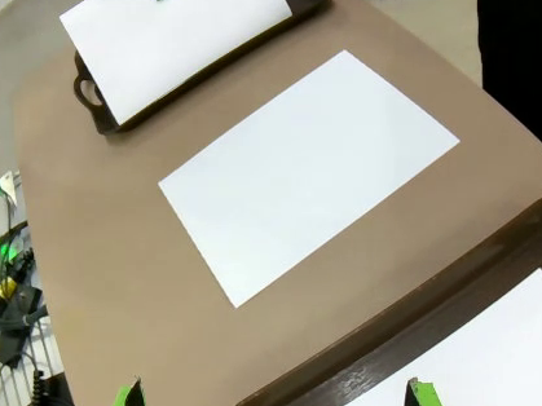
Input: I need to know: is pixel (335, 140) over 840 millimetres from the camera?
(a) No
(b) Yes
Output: a
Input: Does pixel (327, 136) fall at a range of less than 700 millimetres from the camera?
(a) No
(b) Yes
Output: b
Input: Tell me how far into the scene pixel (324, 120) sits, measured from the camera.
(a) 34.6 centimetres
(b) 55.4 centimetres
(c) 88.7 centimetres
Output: b
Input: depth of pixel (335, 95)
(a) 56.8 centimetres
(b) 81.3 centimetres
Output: a
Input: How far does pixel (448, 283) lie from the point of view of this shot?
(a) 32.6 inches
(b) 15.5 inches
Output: b
